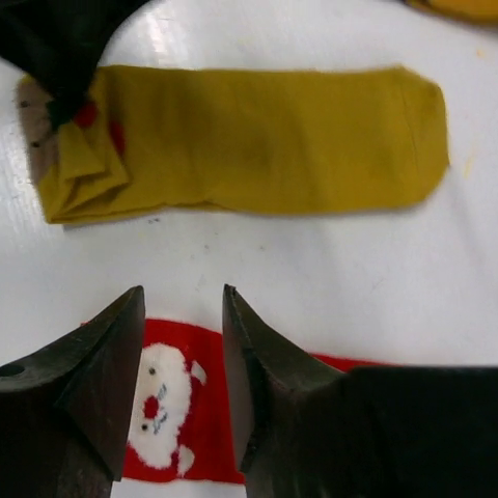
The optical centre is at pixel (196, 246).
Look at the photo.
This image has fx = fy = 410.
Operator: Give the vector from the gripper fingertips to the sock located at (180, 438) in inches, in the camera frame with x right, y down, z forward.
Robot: (-0.1, 3.3, 2.6)
